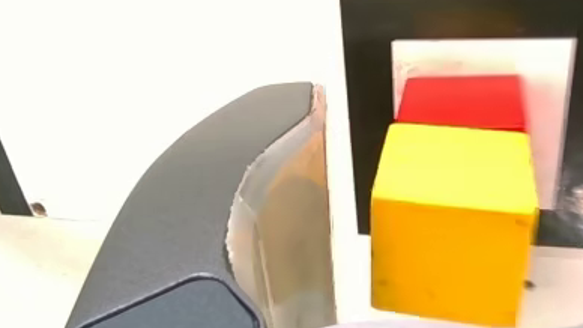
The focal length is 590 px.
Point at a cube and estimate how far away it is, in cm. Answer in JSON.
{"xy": [454, 206], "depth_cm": 14.5}
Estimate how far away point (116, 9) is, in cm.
23.0
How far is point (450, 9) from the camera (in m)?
0.20
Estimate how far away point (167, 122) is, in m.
0.25
